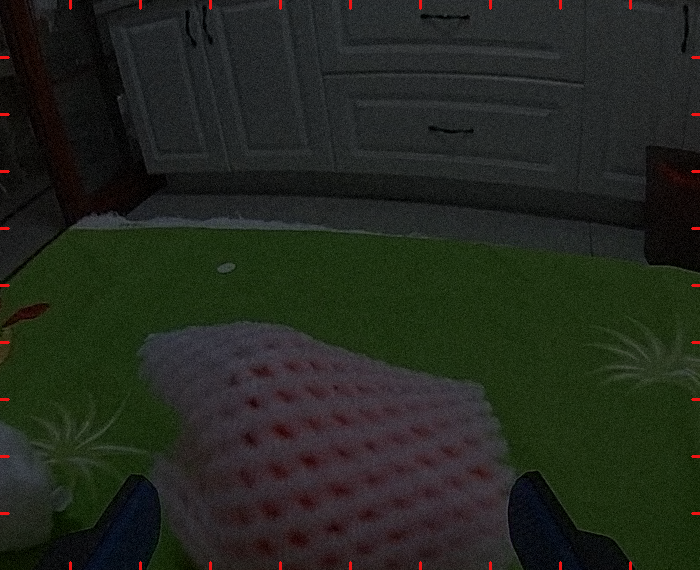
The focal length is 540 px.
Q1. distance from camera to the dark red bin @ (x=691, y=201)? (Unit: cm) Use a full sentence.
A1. The camera is separated from the dark red bin @ (x=691, y=201) by 108.4 centimetres.

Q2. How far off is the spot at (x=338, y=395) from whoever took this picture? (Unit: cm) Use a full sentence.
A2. The picture puts the spot at (x=338, y=395) at a depth of 13.3 centimetres.

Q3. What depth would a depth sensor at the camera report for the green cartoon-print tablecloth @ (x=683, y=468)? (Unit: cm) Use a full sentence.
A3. The green cartoon-print tablecloth @ (x=683, y=468) has a depth from the camera of 16.2 centimetres.

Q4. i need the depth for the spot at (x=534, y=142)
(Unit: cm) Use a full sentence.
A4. Along the camera's viewing axis, the spot at (x=534, y=142) is 140.1 centimetres out.

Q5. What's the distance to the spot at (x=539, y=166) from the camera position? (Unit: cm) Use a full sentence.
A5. Relative to the camera, the spot at (x=539, y=166) sits at a depth of 143.6 centimetres.

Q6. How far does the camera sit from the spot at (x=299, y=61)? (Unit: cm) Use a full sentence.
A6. From the look of it, the spot at (x=299, y=61) is 149.2 centimetres from the camera.

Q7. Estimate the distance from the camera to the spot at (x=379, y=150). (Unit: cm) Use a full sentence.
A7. The z-distance from the camera to the spot at (x=379, y=150) is 158.5 centimetres.

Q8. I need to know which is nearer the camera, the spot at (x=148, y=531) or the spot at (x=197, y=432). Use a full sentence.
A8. In the depth comparison of the spot at (x=148, y=531) and the spot at (x=197, y=432), the closer one is the spot at (x=148, y=531).

